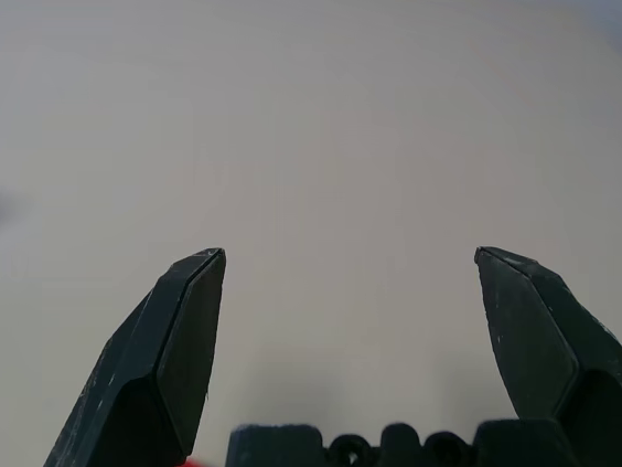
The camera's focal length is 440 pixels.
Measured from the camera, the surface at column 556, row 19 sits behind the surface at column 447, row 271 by 446 millimetres.
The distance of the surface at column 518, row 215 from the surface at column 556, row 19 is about 577 millimetres.
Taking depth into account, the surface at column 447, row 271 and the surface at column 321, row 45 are 348 millimetres apart.
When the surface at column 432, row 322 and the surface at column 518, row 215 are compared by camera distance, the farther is the surface at column 518, row 215.
